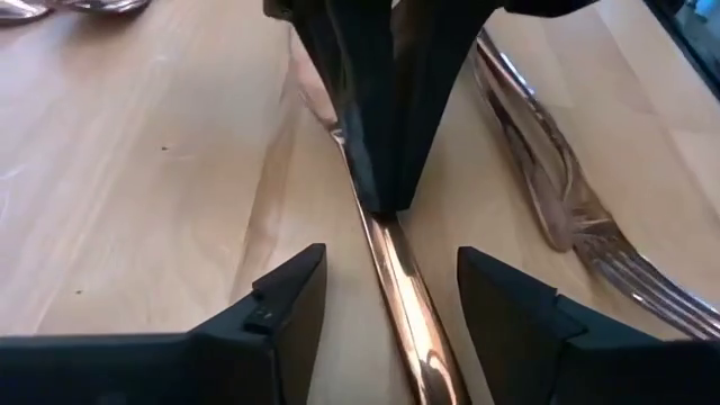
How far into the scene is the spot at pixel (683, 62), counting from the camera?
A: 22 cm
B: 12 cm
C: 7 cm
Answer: A: 22 cm
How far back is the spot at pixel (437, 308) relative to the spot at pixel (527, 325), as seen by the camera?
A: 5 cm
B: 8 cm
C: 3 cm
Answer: A: 5 cm
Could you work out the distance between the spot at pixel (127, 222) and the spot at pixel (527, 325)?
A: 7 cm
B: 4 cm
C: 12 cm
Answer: C: 12 cm
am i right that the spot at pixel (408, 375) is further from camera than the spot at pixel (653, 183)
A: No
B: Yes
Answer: A: No
